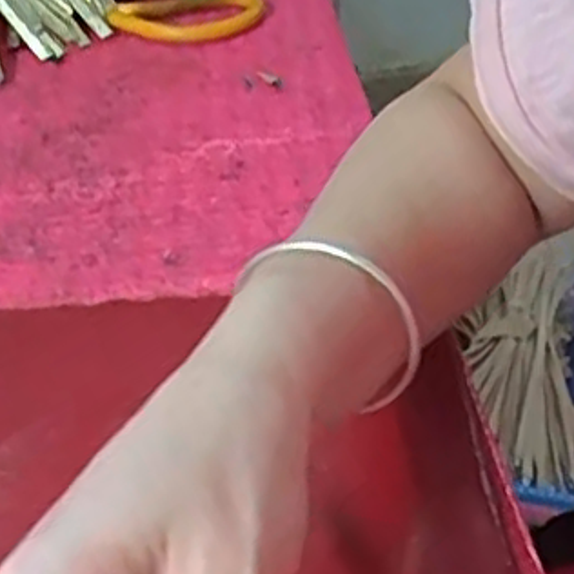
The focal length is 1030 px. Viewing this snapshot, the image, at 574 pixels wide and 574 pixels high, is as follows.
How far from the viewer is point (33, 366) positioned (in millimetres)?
411

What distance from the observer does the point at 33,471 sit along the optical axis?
37.1 centimetres

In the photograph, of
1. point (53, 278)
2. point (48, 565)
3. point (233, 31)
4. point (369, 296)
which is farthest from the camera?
point (233, 31)

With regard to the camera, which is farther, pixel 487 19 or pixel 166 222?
pixel 166 222

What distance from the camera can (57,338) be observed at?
1.389 ft

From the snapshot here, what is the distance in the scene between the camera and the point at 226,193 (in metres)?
0.526

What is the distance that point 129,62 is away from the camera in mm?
622

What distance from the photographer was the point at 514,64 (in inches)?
13.14

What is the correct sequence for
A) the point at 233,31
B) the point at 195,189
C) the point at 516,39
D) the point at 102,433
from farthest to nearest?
the point at 233,31 → the point at 195,189 → the point at 102,433 → the point at 516,39

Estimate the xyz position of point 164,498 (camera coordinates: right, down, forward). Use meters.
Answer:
(-0.024, 0.041, 0.202)

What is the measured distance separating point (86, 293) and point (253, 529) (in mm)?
276

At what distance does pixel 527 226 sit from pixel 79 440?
0.183m

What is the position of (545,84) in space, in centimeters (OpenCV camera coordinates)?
(8.2, -6.4, 32.6)

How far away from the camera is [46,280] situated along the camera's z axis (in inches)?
18.77

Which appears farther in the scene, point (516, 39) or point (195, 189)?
point (195, 189)

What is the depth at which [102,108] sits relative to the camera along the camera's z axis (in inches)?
23.03

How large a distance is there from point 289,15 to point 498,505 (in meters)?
0.407

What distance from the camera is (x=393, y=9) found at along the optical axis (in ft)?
5.502

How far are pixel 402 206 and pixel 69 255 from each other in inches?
8.51

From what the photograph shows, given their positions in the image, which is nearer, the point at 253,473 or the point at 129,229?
the point at 253,473

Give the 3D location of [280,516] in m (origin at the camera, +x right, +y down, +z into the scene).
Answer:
(-0.001, 0.048, 0.215)

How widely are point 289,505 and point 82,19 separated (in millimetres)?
487

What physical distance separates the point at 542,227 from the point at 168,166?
222 millimetres
